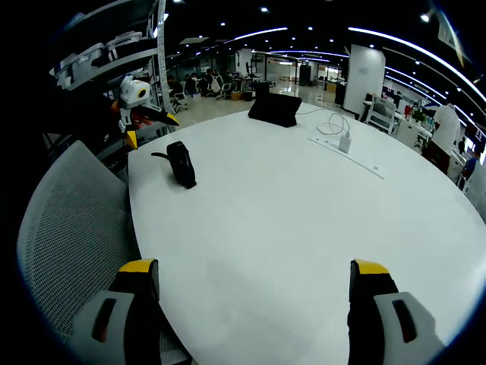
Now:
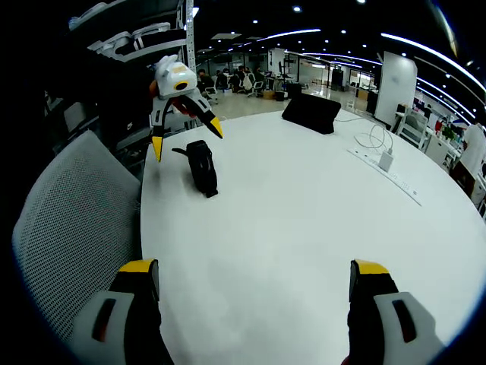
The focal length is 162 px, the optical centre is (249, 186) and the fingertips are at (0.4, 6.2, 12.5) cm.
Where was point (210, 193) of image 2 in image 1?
[190, 185]
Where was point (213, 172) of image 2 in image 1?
[191, 168]
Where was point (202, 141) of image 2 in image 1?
[179, 141]
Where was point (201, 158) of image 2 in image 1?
[180, 156]
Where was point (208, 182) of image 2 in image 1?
[188, 177]
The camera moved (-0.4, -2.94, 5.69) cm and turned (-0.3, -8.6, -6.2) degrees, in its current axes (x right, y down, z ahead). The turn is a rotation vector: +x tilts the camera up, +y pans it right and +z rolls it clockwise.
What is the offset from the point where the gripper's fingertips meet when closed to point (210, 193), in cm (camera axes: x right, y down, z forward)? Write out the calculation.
Match in image 1: (190, 185)
Lens distortion: small
With the camera's turn undone = (190, 185) rotated by (0.3, 8.6, 6.2) degrees = (217, 179)
Shift in y = 179 − 193 = -14 px
Pixels from centre = 179 − 186 = -7 px
Depth = (focal length × move down − pixels from centre × move ahead) / shift = (162 × (-2.94) − (-7) × 5.69) / (-14) = (-476.28 − (-39.83)) / (-14) = -436.45 / (-14) = 31.2 cm
Right of the camera ≈ -7.7 cm
Down from the camera ≈ 1.4 cm
From the fingertips = (right, down, depth) − fingertips = (-7.7, 1.4, 31.2) − (0.4, 6.2, 12.5) = (-8.1, -4.8, 18.7) cm
Would the fingertips close on that exact spot? no
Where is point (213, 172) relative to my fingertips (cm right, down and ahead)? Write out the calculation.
Match in image 1: (191, 168)
Lens distortion: too large to triangulate
Depth ≈ 29.5 cm
Right of the camera ≈ -6.9 cm
Down from the camera ≈ -2.5 cm
From the fingertips = (right, down, depth) − fingertips = (-6.9, -2.5, 29.5) − (0.4, 6.2, 12.5) = (-7.3, -8.7, 17.0) cm
Would the fingertips close on that exact spot? no
